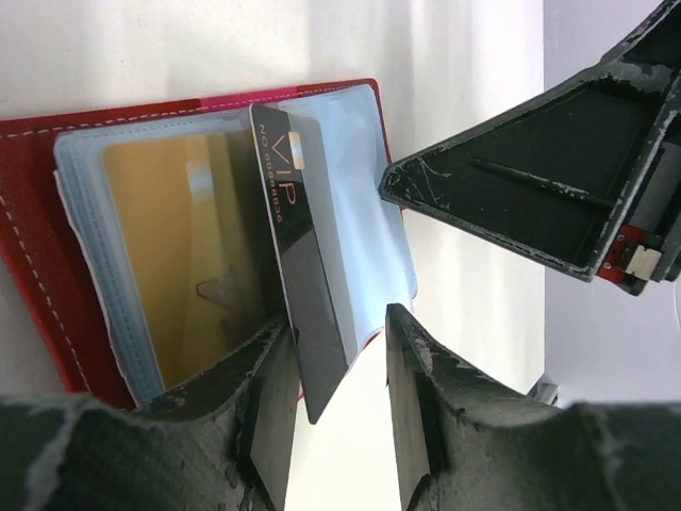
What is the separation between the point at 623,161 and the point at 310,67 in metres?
0.111

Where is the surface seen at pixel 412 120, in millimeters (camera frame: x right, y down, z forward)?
(38, -71, 240)

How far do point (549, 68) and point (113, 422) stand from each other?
2.186 feet

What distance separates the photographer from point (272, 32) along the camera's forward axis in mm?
153

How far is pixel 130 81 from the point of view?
112 millimetres

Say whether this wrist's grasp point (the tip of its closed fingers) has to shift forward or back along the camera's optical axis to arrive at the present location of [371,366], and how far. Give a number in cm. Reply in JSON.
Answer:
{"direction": "forward", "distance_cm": 5.9}

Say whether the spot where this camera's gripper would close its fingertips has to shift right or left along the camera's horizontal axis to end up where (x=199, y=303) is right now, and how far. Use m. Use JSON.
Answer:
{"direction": "left", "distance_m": 0.035}

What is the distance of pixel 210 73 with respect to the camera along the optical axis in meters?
0.132

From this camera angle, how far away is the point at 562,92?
0.478 ft

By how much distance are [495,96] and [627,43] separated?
0.793 ft

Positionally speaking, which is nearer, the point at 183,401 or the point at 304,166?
the point at 183,401

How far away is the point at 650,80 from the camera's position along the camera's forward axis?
13.4cm

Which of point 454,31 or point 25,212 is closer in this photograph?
point 25,212

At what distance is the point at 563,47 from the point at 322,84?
531 mm

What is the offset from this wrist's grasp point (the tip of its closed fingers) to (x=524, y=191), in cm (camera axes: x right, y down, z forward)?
(6.2, -4.1, 0.6)

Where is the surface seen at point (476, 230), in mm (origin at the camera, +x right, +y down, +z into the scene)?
(48, -9, 162)

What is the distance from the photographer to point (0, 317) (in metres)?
0.089

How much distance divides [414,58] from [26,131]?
7.83 inches

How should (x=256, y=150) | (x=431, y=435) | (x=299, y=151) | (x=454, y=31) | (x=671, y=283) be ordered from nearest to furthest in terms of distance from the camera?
(x=431, y=435) → (x=256, y=150) → (x=299, y=151) → (x=454, y=31) → (x=671, y=283)

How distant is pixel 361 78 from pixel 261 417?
16.0 cm

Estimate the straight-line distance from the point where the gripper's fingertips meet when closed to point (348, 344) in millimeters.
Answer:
23

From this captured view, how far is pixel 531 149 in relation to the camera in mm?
154

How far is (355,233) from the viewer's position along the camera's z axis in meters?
0.176

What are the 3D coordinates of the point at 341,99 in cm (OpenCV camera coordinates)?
(0.0, -5.8, 17.0)

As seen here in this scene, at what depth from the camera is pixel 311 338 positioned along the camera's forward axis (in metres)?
0.138

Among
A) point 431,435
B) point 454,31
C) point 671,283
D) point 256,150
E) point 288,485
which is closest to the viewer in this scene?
point 431,435
